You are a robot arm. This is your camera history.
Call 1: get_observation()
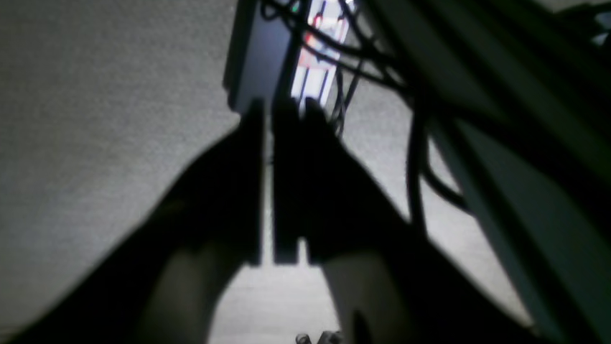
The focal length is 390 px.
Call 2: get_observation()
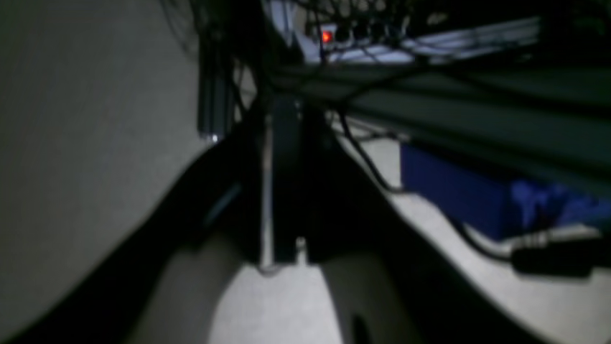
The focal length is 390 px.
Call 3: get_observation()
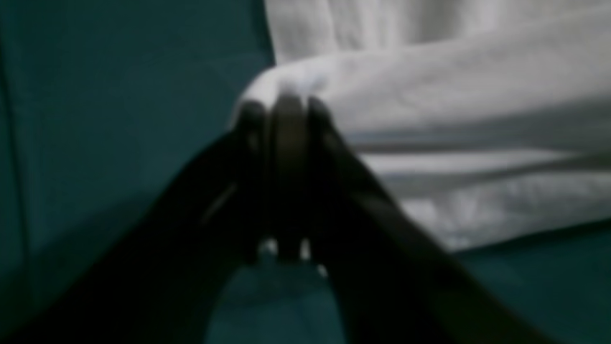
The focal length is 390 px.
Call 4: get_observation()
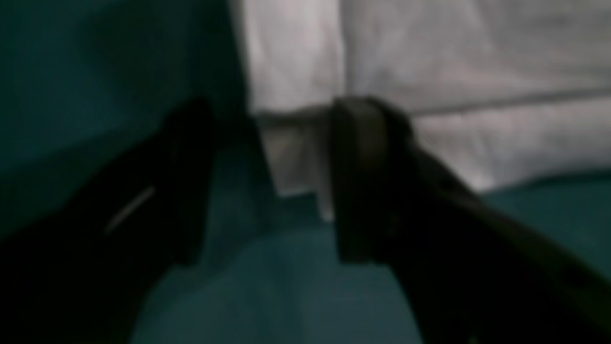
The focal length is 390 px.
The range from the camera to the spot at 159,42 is 4.5in.
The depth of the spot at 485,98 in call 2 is 10.2in.
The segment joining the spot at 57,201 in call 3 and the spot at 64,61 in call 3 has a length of 2.7in.
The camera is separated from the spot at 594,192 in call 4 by 6.2in.
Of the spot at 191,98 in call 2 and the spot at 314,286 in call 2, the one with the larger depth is the spot at 314,286 in call 2.
